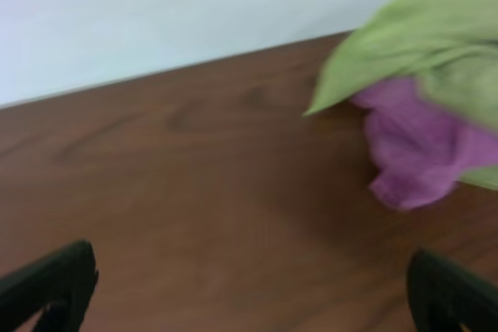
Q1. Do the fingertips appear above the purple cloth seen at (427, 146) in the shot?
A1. no

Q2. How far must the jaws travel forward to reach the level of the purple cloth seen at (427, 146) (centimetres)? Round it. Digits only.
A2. 17

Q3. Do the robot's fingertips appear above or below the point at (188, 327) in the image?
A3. above

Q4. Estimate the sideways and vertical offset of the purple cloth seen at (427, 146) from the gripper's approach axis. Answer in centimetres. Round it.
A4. 14 right, 3 down

